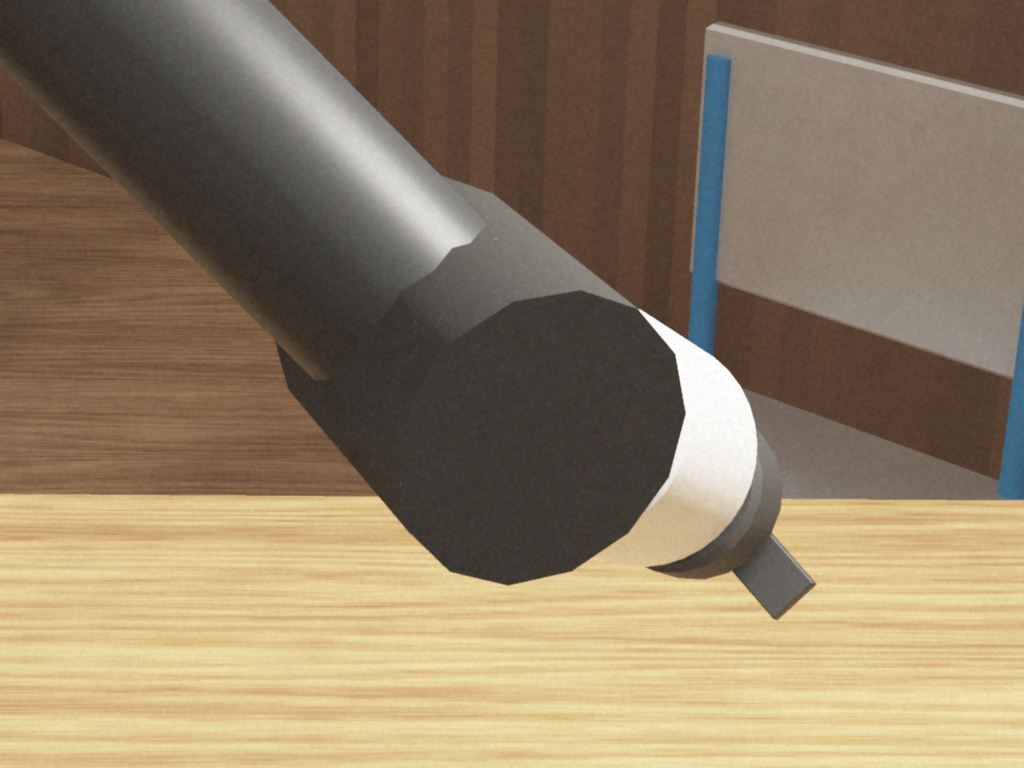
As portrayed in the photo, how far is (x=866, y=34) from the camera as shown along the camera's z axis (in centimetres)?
302.1

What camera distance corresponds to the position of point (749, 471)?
2.198 ft

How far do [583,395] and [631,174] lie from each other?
2.875 m

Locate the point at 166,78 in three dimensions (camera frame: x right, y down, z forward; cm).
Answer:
(-8.1, -7.2, 51.9)

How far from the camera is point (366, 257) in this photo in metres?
0.524

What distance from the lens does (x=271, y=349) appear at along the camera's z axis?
3.536 metres

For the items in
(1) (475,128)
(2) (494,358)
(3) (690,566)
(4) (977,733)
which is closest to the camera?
(2) (494,358)

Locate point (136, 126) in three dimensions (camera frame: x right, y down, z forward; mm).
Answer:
(-89, -61, 524)

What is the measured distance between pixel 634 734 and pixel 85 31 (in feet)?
1.860

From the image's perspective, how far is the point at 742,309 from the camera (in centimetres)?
331.4

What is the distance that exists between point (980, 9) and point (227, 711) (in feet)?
6.955

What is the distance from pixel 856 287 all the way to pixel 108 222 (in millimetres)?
2110

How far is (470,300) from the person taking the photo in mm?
510

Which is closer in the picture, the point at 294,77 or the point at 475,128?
the point at 294,77

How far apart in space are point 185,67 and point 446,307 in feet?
0.275

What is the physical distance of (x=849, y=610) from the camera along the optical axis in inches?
43.75

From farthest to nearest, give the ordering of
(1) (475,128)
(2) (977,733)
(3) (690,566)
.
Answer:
(1) (475,128) → (2) (977,733) → (3) (690,566)

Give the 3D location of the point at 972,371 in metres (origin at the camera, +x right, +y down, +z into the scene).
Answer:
(0.640, -0.017, 3.080)

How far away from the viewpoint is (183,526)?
117.2 centimetres

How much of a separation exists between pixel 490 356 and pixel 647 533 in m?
0.139

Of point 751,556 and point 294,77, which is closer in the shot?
point 294,77

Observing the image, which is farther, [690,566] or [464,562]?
[690,566]

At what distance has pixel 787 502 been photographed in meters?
1.213
